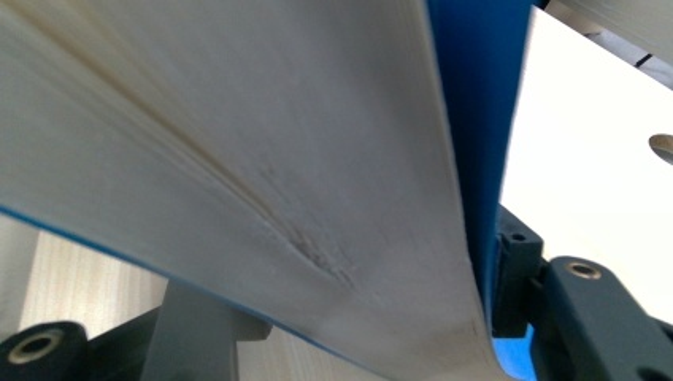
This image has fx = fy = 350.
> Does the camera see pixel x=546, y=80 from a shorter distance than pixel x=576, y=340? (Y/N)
N
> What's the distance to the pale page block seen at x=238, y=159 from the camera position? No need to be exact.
around 47 mm
